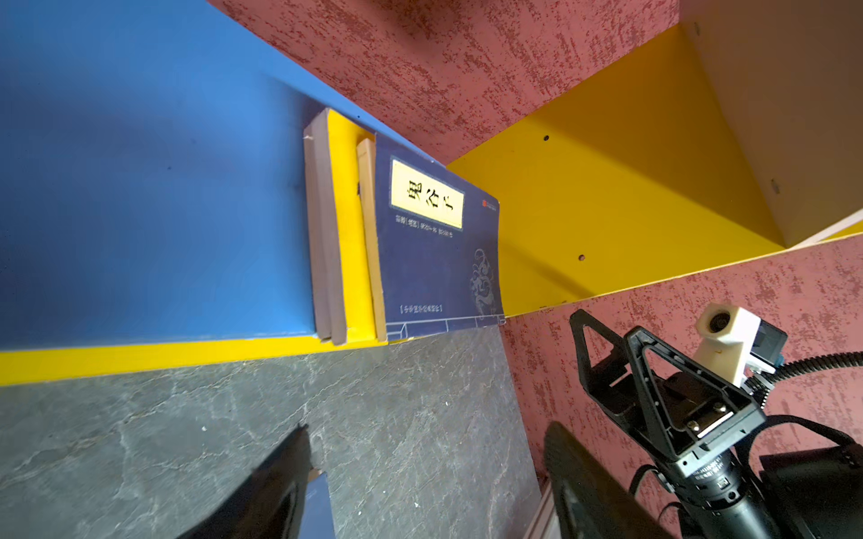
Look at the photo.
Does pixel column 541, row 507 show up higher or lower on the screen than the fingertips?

lower

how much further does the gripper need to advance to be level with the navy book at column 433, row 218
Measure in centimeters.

approximately 17.3 cm

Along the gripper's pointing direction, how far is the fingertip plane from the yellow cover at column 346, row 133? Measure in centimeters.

approximately 16.5 cm

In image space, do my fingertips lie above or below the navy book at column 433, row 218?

below

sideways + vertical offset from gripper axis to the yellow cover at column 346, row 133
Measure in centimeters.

left: 5.3 cm / up: 7.1 cm

